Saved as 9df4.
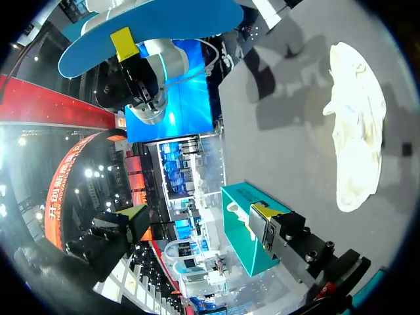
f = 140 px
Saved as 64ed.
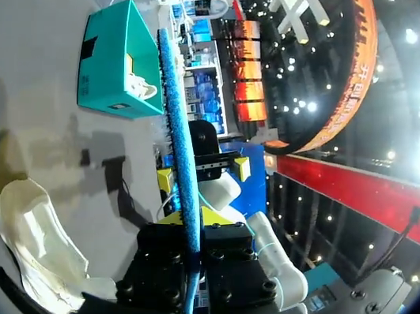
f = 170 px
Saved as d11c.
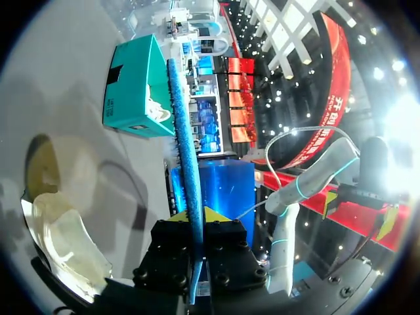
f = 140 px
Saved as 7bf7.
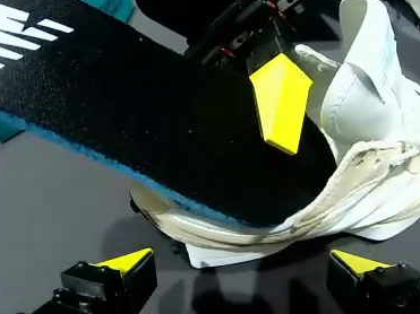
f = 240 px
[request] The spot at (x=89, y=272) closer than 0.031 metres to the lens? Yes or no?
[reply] no
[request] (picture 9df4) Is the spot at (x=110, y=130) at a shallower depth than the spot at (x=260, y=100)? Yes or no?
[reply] no
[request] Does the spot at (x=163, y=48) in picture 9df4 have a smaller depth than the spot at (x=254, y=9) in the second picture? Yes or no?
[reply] yes
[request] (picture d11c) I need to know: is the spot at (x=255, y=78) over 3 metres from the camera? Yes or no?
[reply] yes
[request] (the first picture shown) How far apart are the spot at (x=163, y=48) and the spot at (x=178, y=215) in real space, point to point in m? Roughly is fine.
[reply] about 7.6 metres
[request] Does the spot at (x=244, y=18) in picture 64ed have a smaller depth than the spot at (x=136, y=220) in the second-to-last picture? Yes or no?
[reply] no
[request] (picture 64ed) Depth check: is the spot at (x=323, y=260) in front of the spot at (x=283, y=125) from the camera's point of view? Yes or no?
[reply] yes
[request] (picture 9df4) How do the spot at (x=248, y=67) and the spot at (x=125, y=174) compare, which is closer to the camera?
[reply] the spot at (x=248, y=67)
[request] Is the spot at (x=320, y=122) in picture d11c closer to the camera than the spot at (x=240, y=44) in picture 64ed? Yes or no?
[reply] yes
